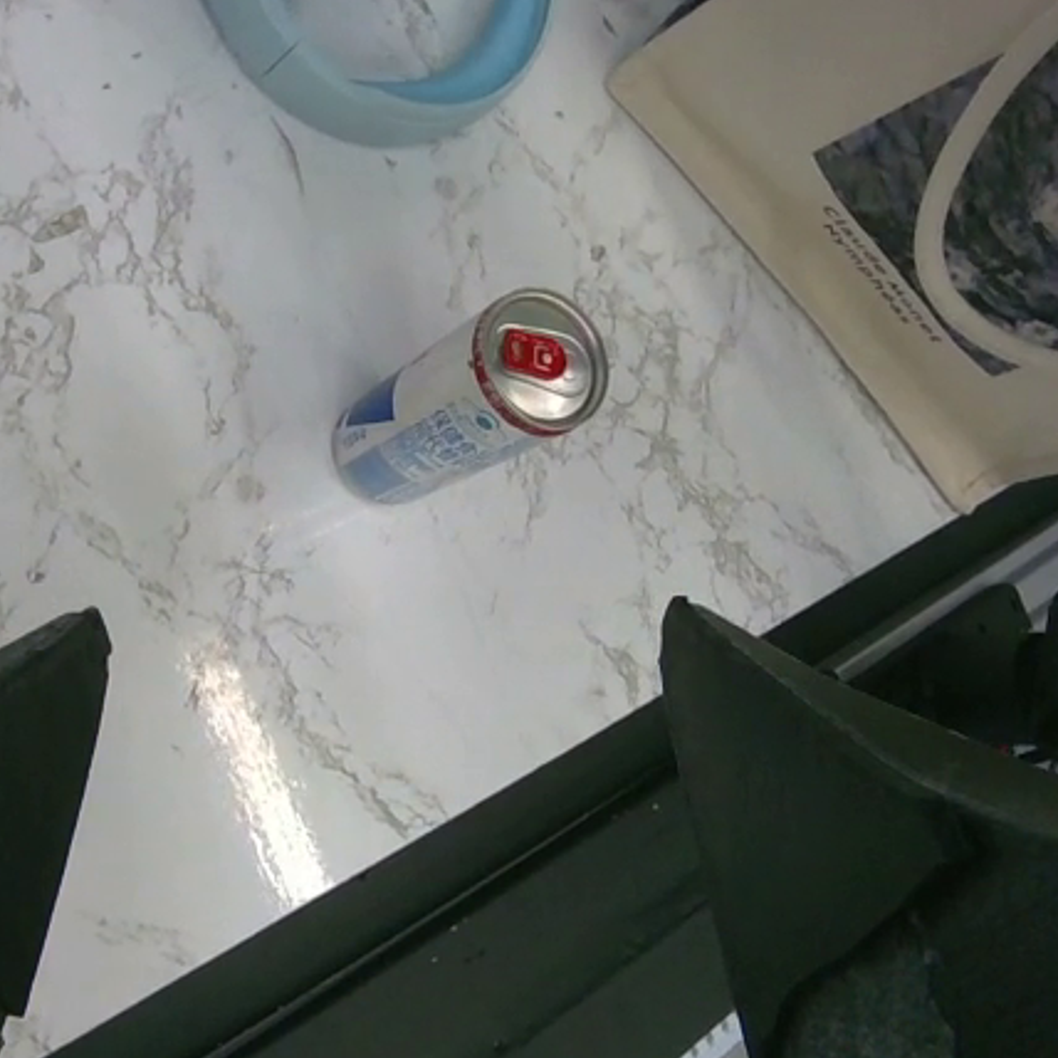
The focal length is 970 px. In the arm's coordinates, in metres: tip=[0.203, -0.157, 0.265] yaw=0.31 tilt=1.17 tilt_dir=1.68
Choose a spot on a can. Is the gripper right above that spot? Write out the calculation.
Can: at (515, 376)
Spot straight below the gripper: (103, 707)
Gap right in the picture ≈ 0.105 m
Gap up in the picture ≈ 0.105 m
Picture right, in the arm's axes = (cos(yaw), sin(yaw)) = (cos(0.31), sin(0.31)) = (0.952, 0.305)
Picture up, in the arm's axes = (-sin(yaw), cos(yaw)) = (-0.305, 0.952)
Move = gap right · picture right + gap up · picture up = 0.105 · (0.952, 0.305) + 0.105 · (-0.305, 0.952) = (0.068, 0.132) m
Goal = tip + move = (0.203, -0.157) + (0.068, 0.132) = (0.271, -0.025) m
Distance to move = √(0.068² + 0.132²) = 0.148 m
Lined up (within 0.02 m)? 0.148 ≥ 0.02, so no
